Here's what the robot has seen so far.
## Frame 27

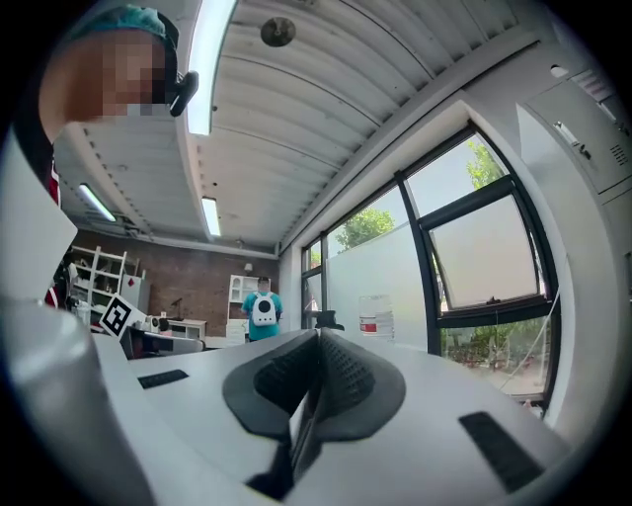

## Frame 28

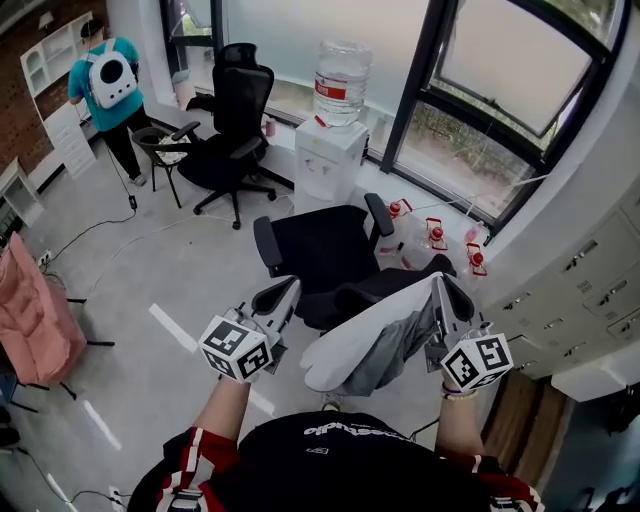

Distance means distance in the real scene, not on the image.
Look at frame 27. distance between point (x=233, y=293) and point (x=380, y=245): 375 cm
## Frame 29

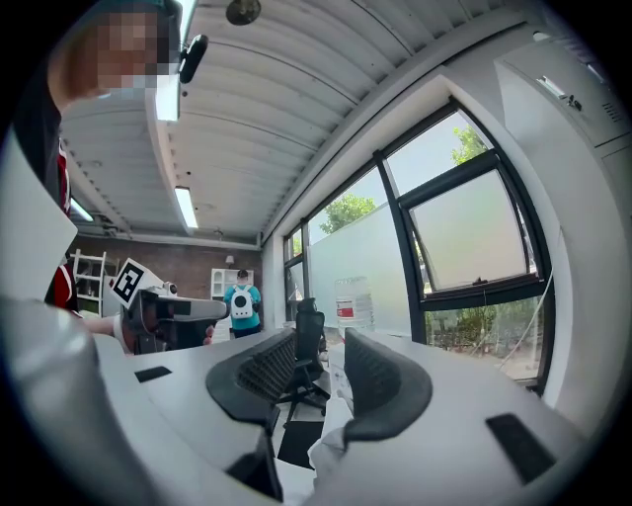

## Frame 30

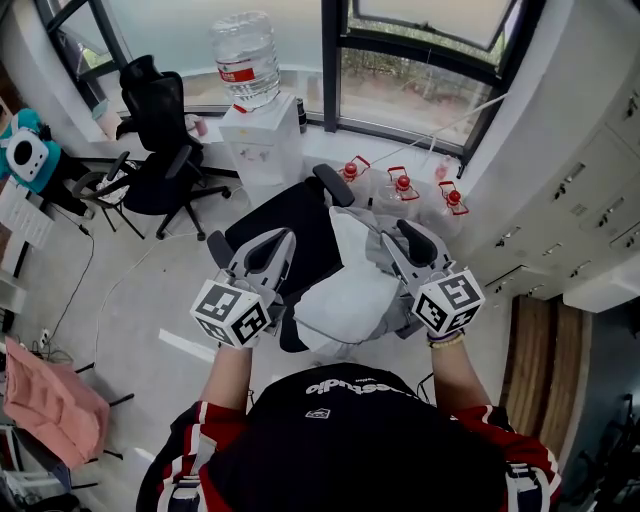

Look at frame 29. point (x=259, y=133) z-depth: 146 cm
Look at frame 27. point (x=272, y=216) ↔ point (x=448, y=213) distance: 302 cm
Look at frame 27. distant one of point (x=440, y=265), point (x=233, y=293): Point (x=233, y=293)
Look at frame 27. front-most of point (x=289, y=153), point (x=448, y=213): Point (x=448, y=213)
